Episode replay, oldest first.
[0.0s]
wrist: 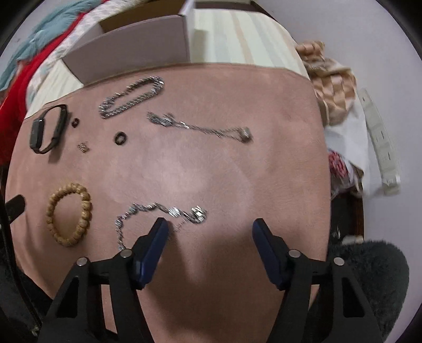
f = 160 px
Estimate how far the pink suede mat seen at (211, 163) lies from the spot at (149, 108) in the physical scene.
roughly 89 millimeters
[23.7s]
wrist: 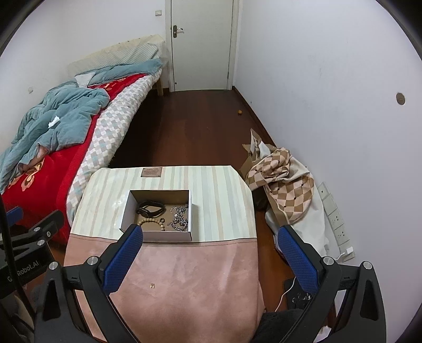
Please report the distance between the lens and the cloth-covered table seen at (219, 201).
roughly 493 millimeters
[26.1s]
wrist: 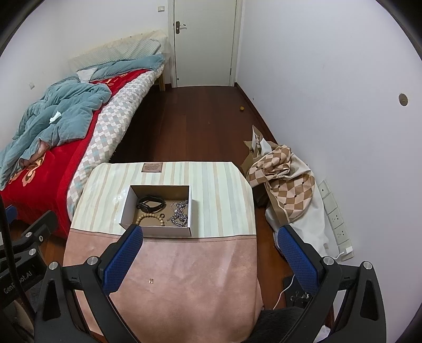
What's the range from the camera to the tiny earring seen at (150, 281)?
roughly 331 millimeters
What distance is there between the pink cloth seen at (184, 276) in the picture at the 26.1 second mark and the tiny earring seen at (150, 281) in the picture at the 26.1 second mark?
roughly 90 millimeters
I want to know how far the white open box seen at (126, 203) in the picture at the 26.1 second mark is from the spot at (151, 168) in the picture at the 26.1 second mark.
roughly 191 millimeters
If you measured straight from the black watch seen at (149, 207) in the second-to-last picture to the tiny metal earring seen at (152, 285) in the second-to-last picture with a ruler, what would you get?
roughly 231 millimeters
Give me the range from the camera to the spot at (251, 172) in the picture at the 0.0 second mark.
roughly 132 millimeters
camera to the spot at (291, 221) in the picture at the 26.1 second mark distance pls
roughly 727 millimeters
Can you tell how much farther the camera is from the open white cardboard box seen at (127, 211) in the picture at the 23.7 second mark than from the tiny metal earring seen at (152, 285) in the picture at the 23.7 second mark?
roughly 66 millimeters
